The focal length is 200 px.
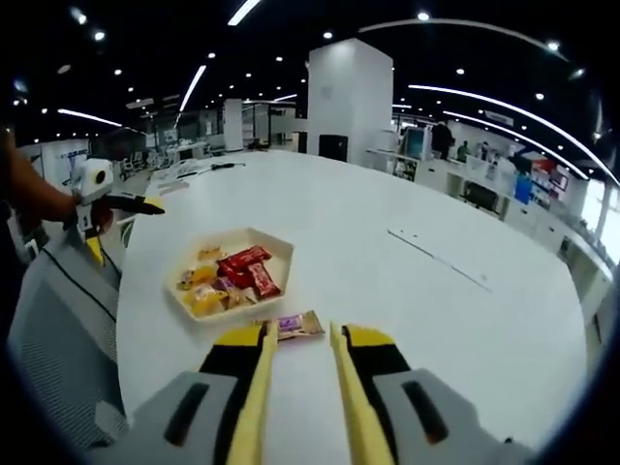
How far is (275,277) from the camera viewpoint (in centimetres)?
31.2

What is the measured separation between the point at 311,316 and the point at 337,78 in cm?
328.8

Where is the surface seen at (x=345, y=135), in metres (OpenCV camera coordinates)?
(0.567, -1.499, 2.668)

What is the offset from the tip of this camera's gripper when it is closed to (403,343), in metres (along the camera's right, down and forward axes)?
(0.111, 0.077, 0.084)

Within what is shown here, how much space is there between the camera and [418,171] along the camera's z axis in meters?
1.98

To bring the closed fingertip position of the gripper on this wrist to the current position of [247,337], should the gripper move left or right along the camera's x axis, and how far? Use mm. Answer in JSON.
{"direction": "left", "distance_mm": 40}

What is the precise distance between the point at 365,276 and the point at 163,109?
719.5 centimetres

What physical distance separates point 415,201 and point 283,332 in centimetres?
69.1

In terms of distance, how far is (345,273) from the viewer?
33.3 centimetres

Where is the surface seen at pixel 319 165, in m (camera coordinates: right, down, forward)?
(0.075, -0.429, 1.147)

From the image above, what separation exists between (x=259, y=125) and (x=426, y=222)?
647.2cm

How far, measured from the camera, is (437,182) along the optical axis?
184.8 cm

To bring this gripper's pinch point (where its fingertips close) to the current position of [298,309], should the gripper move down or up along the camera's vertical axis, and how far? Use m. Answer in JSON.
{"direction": "down", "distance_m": 0.042}

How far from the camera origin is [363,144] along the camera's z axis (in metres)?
2.76

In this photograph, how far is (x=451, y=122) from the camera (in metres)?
4.43

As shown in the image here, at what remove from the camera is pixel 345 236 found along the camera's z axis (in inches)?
17.25

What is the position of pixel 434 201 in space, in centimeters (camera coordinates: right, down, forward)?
(51.9, -14.7, 70.2)

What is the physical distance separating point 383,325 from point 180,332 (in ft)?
0.88

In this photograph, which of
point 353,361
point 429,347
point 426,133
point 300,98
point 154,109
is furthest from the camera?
point 154,109

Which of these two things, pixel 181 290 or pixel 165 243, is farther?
pixel 165 243

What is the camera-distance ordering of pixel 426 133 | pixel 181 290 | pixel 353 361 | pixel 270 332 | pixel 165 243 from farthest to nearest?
1. pixel 426 133
2. pixel 165 243
3. pixel 181 290
4. pixel 270 332
5. pixel 353 361

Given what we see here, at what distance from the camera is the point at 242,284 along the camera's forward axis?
0.913 ft

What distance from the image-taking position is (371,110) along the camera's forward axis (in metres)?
2.58

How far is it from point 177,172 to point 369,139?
2.74 meters

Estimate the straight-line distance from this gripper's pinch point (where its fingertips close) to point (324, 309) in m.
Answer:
0.14

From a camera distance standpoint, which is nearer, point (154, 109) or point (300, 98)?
point (300, 98)

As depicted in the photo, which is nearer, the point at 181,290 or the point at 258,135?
the point at 181,290
